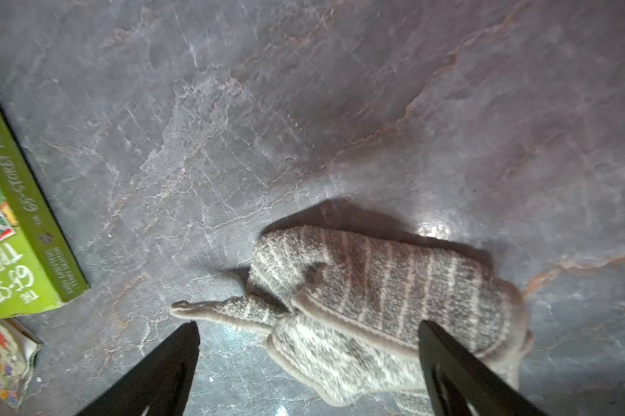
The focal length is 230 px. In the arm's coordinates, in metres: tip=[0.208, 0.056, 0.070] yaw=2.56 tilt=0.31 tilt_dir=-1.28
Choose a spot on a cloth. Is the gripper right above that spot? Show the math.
Cloth: at (390, 287)
Going straight down, the gripper lands at: (318, 295)
Offset right in the image: about 0.037 m
Offset up in the image: about -0.001 m
Image right, in the arm's axes = (cos(yaw), sin(yaw)) = (cos(2.56), sin(2.56)) = (-0.836, 0.549)
Image up, in the arm's axes = (-sin(yaw), cos(yaw)) = (-0.549, -0.836)
Move = offset right * image right + offset up * image up = 0.037 * (-0.836, 0.549) + (-0.001) * (-0.549, -0.836) = (-0.030, 0.021) m
Goal = tip + move = (0.208, 0.056) + (-0.030, 0.021) = (0.178, 0.077) m
Distance to move = sqrt((-0.030)^2 + 0.021^2) = 0.037 m
Lined up (within 0.02 m)? 0.037 >= 0.02, so no
